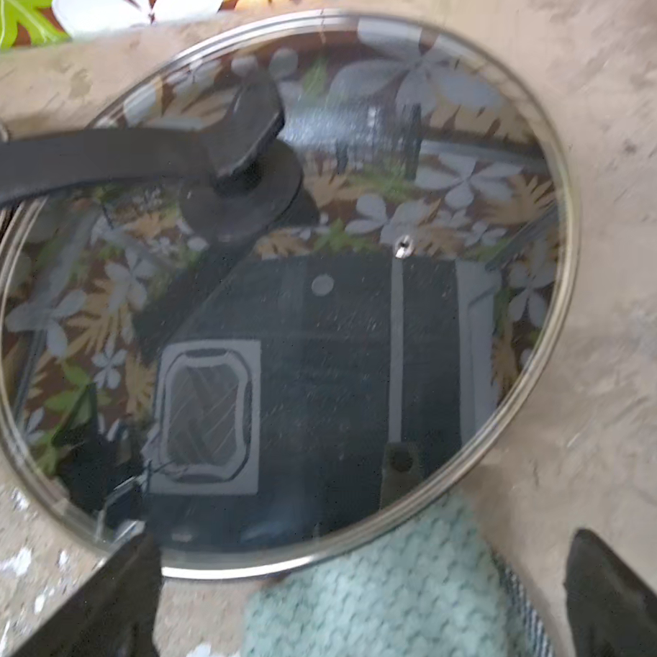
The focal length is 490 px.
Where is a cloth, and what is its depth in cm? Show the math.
Pixel: (380, 623)
Opposite edges: (246, 606), (509, 606)
Size in the image = 509 - 246 = 263 px
Real size ≈ 12.3 cm
Depth = focal length × real size / size in the image = 490 × 12.3 / 263 = 22.9 cm
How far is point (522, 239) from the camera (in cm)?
22.5
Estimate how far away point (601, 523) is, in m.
0.236
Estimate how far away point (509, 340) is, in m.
0.202
